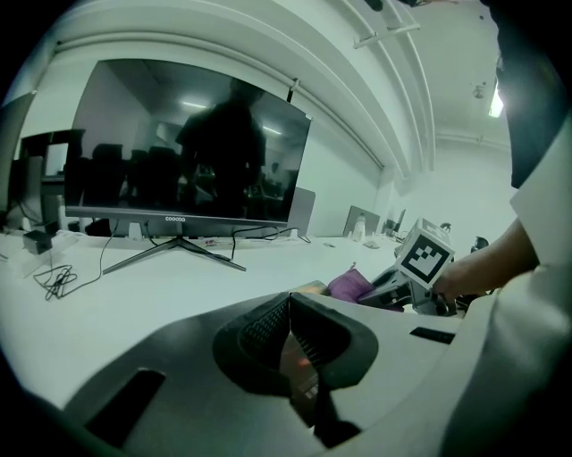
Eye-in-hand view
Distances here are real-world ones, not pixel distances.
Euclidean the spot at pixel (346, 217)–the spot at pixel (340, 195):
0.30 m
the spot at pixel (346, 217) camera distance:
1.42 m
viewer distance to the spot at pixel (340, 195):
1.25 m
camera range to the spot at pixel (381, 178):
1.74 m
which farther the spot at pixel (405, 228) vs the spot at pixel (393, 193):
the spot at pixel (405, 228)
closer one (the spot at pixel (342, 245), the spot at pixel (330, 262)):
the spot at pixel (330, 262)
the spot at pixel (342, 245) ↔ the spot at pixel (381, 178) distance:
1.72 m
the spot at pixel (393, 193) / the spot at pixel (405, 228) distance:
0.93 m
